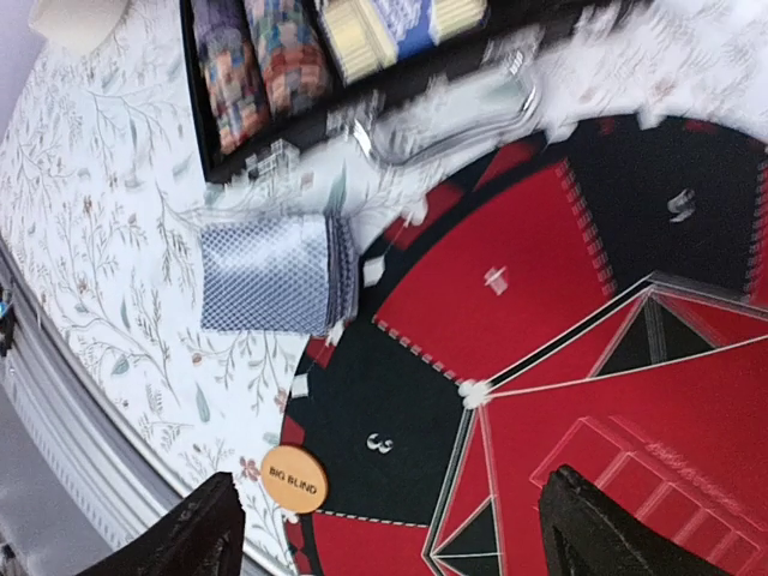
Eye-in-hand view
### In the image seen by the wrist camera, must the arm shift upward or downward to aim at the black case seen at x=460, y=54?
Up.

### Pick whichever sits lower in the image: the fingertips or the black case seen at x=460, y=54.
The fingertips.

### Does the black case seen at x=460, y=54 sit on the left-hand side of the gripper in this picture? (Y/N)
N.

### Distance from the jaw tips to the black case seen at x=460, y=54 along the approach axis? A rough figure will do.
Roughly 16 centimetres.

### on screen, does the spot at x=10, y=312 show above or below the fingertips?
Above.

